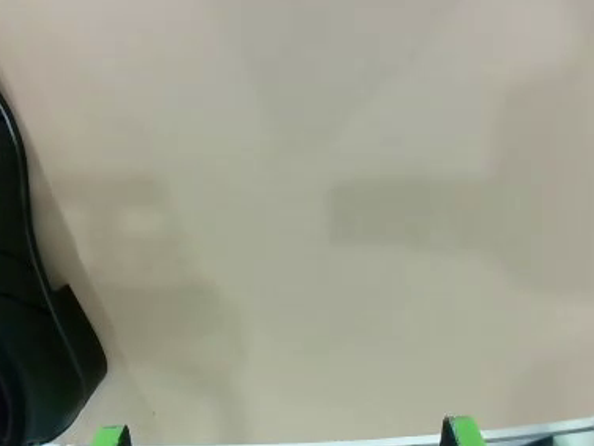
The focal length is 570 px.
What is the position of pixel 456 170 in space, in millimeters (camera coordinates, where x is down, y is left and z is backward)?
(-24, -72, -254)

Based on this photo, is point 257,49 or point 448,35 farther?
point 257,49

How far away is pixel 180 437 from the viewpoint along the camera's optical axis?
1.202ft

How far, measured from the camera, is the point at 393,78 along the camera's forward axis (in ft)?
0.812

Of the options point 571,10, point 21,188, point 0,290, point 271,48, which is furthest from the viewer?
point 21,188

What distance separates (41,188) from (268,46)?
6.59 inches

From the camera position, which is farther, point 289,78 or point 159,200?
point 159,200

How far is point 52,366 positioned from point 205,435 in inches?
4.56

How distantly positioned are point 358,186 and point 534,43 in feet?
0.346

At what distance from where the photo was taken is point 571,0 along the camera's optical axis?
21.3cm

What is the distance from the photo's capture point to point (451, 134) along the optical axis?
24.9cm

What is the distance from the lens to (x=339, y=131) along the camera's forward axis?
0.263m

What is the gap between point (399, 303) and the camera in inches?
11.21

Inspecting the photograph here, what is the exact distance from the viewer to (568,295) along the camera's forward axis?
25.7 cm

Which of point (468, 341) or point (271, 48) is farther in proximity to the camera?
point (468, 341)

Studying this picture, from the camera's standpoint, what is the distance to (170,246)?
0.312 meters

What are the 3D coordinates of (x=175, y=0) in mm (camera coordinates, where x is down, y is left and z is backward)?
(-109, 58, -261)

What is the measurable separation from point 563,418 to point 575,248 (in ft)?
0.334

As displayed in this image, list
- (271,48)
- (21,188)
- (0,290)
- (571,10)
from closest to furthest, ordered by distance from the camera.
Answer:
(571,10)
(271,48)
(0,290)
(21,188)

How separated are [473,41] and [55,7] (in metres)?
0.215

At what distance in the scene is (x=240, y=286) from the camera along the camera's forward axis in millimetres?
309

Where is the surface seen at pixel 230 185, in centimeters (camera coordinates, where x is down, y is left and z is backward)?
(-1.9, 3.3, -28.9)

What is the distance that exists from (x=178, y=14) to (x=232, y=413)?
23.6cm
